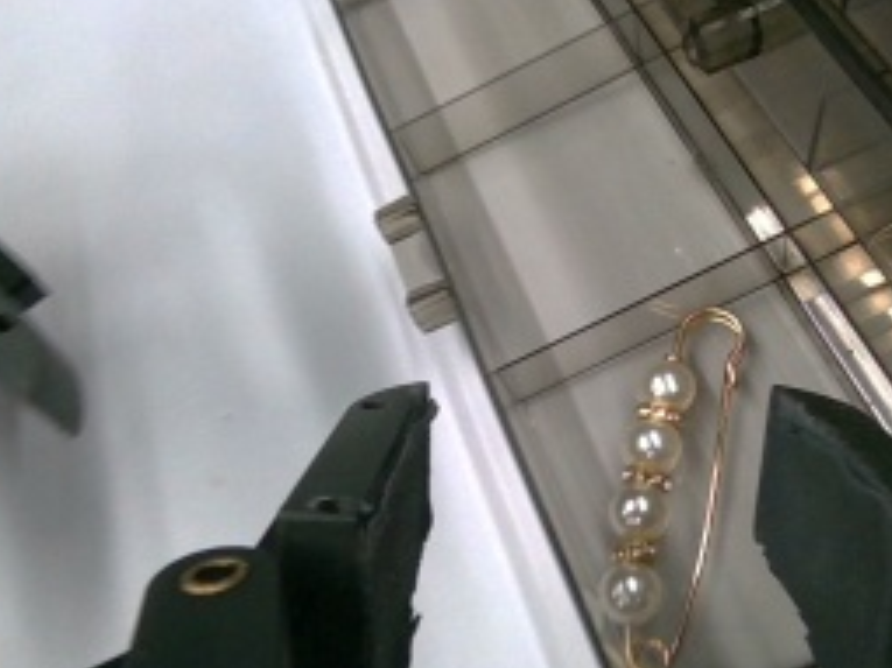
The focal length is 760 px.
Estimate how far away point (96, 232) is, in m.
0.221
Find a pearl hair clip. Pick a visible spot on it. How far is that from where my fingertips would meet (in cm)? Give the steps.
Where the fingertips would meet: at (580, 429), depth ≈ 11.2 cm
Pearl hair clip: at (631, 589), depth ≈ 14.9 cm
Forward = object depth - fingertip depth = 14.9 - 11.2 = 3.7 cm
Right of the fingertips ≈ 1.3 cm
Down from the fingertips ≈ 3.4 cm
Straight-line distance = √(forward² + right² + down²) = √(3.7² + 1.3² + 3.4²) = 5.2 cm
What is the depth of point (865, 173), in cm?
12.1
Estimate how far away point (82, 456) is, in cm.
19.1
